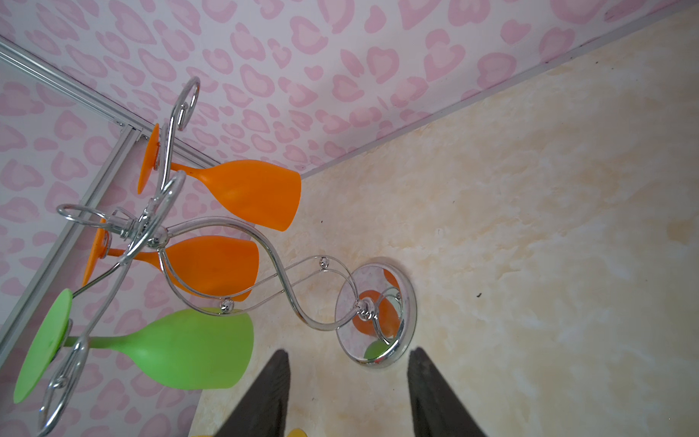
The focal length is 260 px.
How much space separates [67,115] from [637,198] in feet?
3.500

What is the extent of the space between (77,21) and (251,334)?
0.666 m

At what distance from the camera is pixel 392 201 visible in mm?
478

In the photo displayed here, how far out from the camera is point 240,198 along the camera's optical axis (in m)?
0.314

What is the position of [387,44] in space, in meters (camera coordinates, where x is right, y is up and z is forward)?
(0.061, 0.267, 0.418)

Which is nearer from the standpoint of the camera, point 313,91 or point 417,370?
point 417,370

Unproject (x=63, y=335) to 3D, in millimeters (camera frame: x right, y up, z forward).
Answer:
(-214, -82, 187)

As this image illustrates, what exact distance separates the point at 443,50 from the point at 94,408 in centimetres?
102.1

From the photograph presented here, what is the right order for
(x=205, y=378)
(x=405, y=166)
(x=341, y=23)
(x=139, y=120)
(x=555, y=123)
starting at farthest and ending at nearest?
1. (x=139, y=120)
2. (x=405, y=166)
3. (x=341, y=23)
4. (x=555, y=123)
5. (x=205, y=378)

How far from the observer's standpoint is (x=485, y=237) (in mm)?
340

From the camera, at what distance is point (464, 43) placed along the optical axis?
1.302 ft

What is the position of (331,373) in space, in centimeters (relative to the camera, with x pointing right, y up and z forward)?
(-3.0, -23.8, 41.9)

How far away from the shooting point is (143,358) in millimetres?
236

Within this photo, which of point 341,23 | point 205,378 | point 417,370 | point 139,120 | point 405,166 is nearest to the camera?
point 417,370

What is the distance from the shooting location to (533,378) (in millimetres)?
257

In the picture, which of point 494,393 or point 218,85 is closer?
point 494,393

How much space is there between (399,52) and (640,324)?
433 millimetres

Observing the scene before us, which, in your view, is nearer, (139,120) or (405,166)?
(405,166)

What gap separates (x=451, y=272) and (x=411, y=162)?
0.213 meters

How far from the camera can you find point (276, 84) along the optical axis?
1.735 ft

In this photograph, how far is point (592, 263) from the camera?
261mm

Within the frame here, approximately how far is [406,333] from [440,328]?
4.6 centimetres

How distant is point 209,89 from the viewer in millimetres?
573
